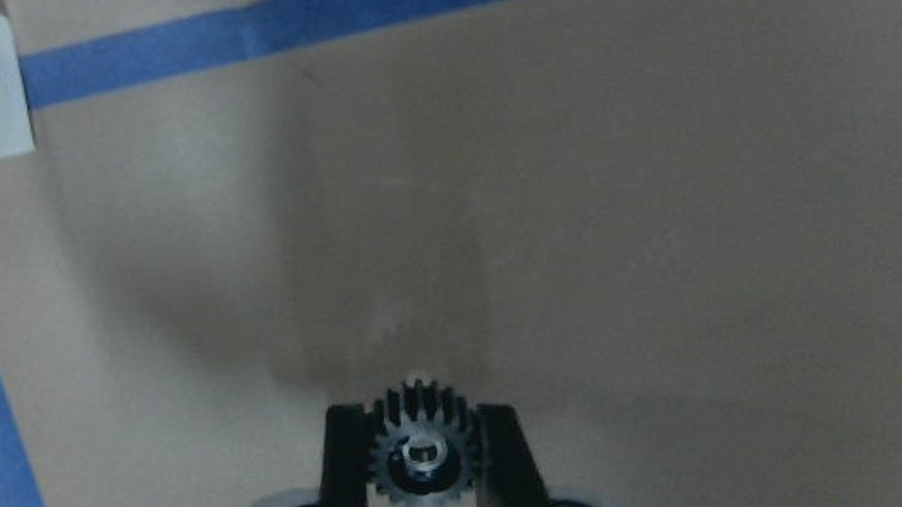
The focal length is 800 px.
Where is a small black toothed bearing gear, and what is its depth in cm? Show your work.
Position in the image: (424, 459)
Endpoints: (372, 445), (477, 445)
Size in the image = 477 - 372 = 105 px
Physical size ~ 1.9 cm
Depth = focal length * physical size / size in the image = 800 * 1.9 / 105 = 14.5 cm
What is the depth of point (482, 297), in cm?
15.8
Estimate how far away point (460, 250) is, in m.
0.156
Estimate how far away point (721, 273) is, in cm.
15.8
